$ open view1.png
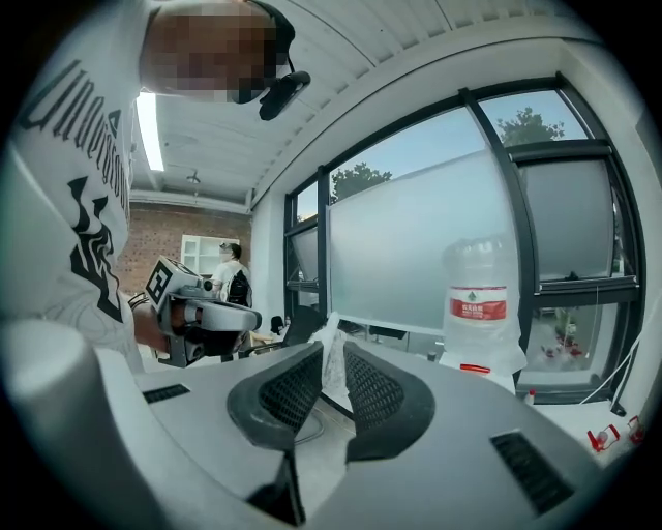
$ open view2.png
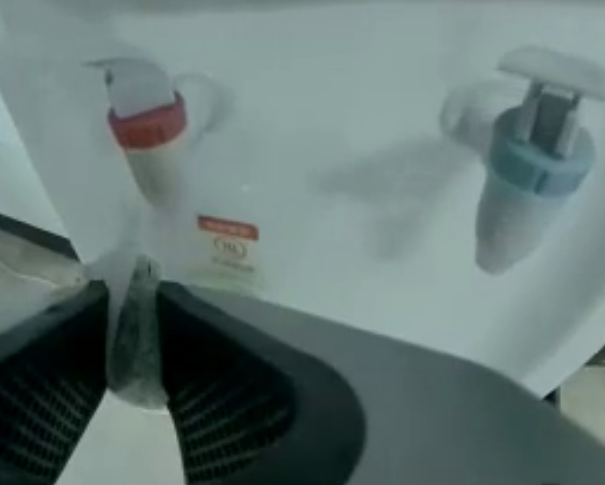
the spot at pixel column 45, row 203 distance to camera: 2 ft
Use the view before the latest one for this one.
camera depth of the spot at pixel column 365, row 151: 5 ft
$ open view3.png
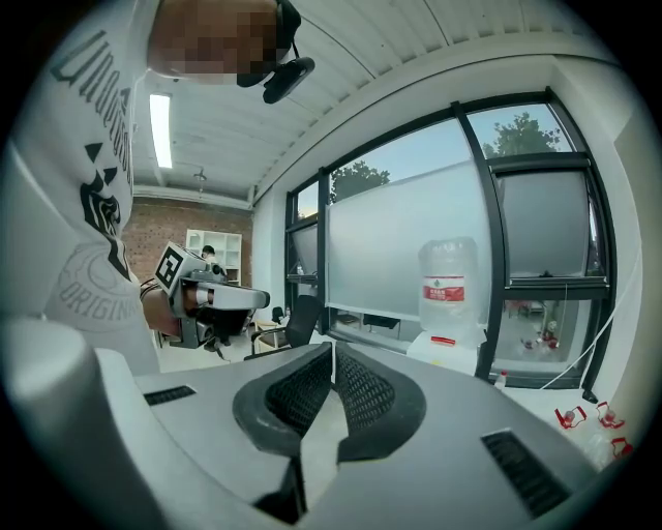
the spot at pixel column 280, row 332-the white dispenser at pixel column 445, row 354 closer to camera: the white dispenser at pixel column 445, row 354
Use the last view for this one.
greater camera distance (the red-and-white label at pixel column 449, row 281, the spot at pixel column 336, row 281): the spot at pixel column 336, row 281
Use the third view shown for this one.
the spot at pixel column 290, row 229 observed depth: 8 ft
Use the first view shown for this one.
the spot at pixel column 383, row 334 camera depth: 5 ft
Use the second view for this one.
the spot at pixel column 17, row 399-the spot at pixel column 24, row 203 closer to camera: the spot at pixel column 17, row 399
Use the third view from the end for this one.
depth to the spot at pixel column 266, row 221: 8 ft
